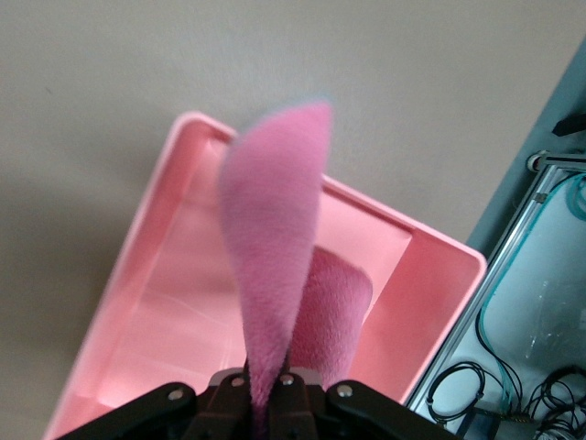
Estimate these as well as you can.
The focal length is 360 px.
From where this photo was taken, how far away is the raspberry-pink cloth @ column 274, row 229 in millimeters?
166
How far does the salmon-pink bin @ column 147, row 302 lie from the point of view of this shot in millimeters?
340
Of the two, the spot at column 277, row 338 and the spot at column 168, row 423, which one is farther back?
spot at column 277, row 338
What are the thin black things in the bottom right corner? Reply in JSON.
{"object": "cables"}
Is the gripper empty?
No, it is holding a pink cloth.
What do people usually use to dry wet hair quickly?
A hair dryer
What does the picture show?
A black robot gripper holds a fuzzy pink cloth over a pink plastic bin on a pale surface, with some cables off to the right.
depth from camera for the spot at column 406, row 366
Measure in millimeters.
304
